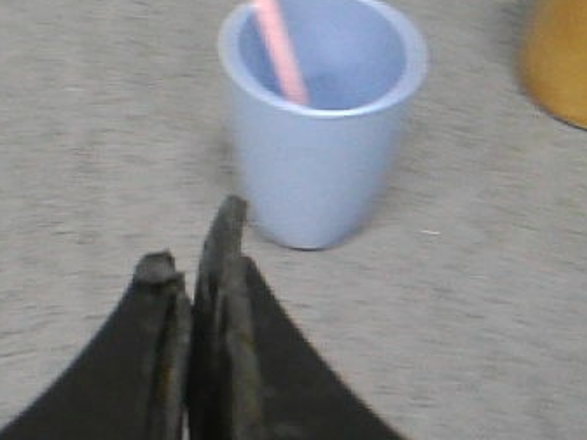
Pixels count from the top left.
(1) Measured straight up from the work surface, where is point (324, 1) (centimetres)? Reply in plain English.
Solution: It's 10.2 cm up.
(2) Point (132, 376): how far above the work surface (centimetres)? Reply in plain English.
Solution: Its height is 25.3 cm.
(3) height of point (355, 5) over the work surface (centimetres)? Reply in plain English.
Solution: It's 10.4 cm up.
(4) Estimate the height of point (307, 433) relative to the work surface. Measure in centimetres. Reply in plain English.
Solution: It's 25.9 cm up.
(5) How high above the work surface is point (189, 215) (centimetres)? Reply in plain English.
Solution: Its height is 0.0 cm.
